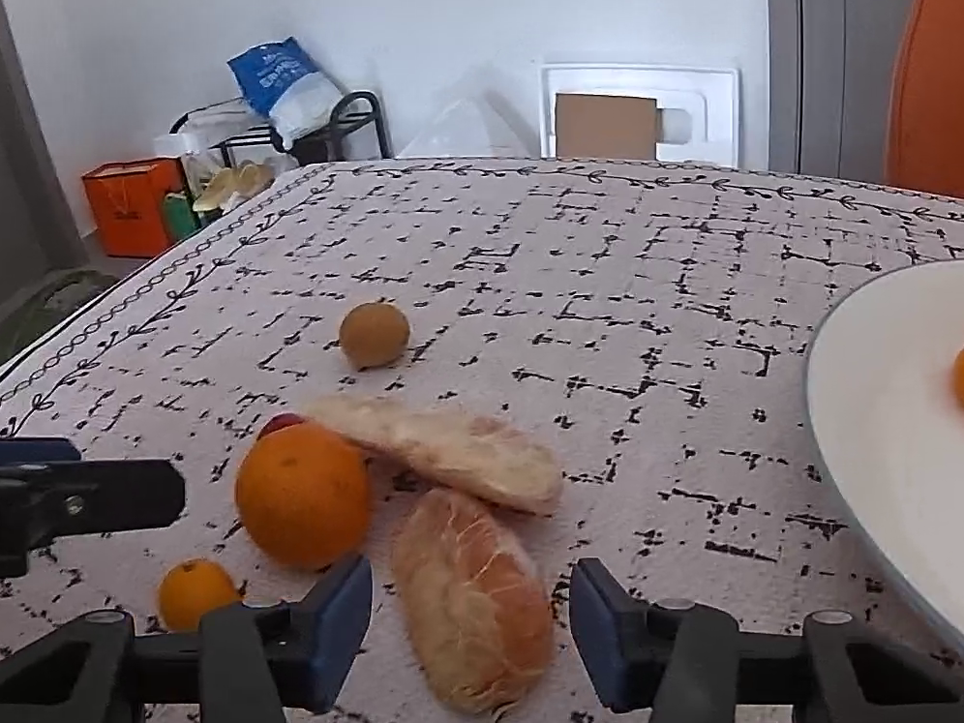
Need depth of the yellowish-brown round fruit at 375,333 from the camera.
27.8 cm
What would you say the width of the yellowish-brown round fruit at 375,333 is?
2.8 cm
